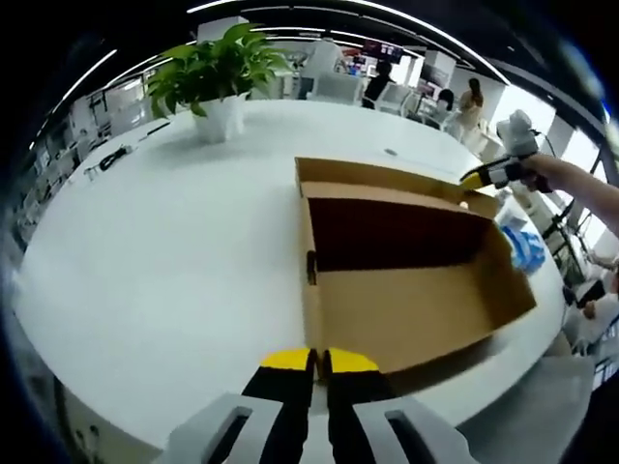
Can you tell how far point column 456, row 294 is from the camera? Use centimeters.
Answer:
Point column 456, row 294 sits about 24.7 centimeters away.
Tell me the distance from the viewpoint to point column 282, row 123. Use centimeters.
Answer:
The depth is 54.5 centimeters.
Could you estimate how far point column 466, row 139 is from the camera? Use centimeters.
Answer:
Somewhere near 234.0 centimeters.
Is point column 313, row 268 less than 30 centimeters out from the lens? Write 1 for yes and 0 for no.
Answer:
1
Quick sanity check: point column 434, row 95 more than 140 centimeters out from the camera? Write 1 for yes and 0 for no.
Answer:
1
